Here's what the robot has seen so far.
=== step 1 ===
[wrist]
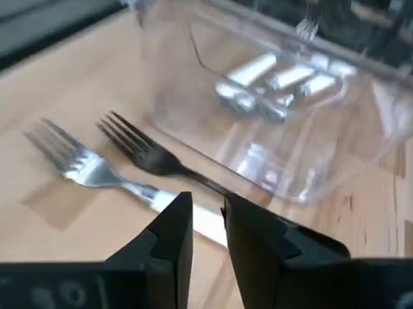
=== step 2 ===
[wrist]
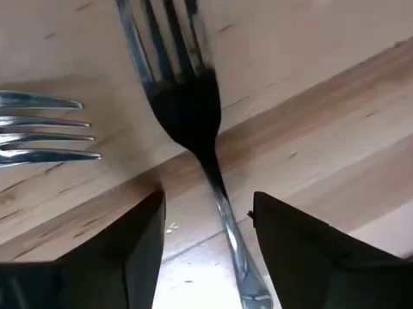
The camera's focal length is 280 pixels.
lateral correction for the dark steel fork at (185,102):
1.0 centimeters to the left
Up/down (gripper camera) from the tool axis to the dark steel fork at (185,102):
up
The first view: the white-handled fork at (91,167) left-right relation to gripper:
left
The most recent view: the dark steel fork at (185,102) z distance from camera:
9.2 centimeters
